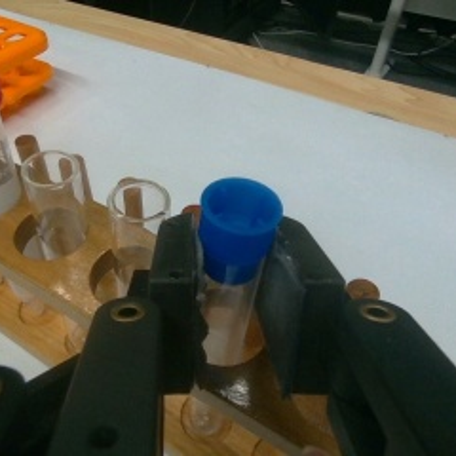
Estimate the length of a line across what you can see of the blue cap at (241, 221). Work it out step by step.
True size ≈ 1.9 cm
Edge pixels: (241, 179), (241, 282)
Apparent size = 282 − 179 = 103 px
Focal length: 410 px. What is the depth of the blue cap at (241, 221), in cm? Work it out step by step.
Depth = focal length × true size / apparent size = 410 × 1.9 / 103 = 7.6 cm
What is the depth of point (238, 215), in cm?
7.8
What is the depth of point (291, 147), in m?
0.290
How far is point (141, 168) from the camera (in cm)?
27.8
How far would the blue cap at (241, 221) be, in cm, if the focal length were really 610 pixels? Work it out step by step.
Depth = focal length × true size / apparent size = 610 × 1.9 / 103 = 11.3 cm
